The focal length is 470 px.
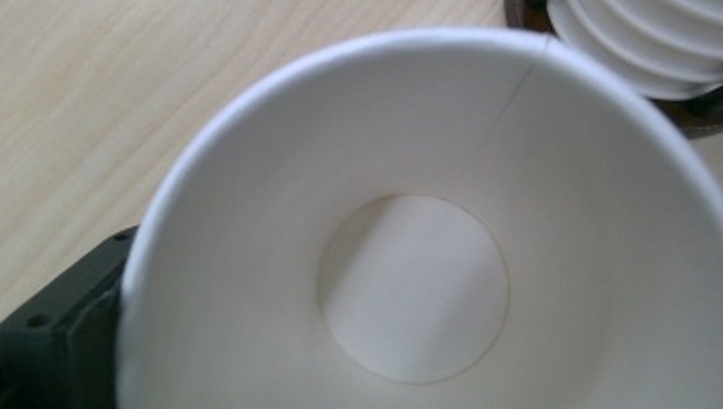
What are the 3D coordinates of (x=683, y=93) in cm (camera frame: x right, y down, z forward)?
(10.2, -3.5, 15.2)

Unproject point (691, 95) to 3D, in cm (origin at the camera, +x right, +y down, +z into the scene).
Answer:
(10.5, -3.5, 15.2)

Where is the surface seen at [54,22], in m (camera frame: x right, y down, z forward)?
(-0.124, -0.074, 0.183)

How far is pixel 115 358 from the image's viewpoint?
0.203 ft

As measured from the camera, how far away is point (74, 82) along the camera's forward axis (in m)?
0.18

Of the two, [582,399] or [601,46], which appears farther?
[601,46]

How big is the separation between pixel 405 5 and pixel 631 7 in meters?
0.08

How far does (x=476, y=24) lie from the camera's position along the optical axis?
0.584 feet

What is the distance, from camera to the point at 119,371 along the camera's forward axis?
62 millimetres

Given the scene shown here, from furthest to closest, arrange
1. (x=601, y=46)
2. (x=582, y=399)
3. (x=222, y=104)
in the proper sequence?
(x=222, y=104) → (x=601, y=46) → (x=582, y=399)

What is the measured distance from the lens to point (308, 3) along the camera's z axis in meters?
0.18

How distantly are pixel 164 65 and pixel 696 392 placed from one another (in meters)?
0.18

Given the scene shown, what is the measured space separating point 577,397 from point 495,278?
0.04m

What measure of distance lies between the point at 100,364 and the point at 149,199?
0.12 meters

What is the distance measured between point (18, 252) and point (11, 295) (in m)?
0.01

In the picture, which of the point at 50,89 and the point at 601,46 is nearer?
the point at 601,46

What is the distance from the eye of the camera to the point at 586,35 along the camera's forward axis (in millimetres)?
151

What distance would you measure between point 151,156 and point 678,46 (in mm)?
171

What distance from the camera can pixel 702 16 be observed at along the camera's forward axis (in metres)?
0.12

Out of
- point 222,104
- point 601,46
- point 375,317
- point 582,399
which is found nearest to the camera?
point 582,399

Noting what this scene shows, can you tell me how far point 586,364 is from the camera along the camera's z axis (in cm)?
7.6

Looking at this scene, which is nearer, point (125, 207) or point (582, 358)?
point (582, 358)

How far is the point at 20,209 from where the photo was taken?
0.17m
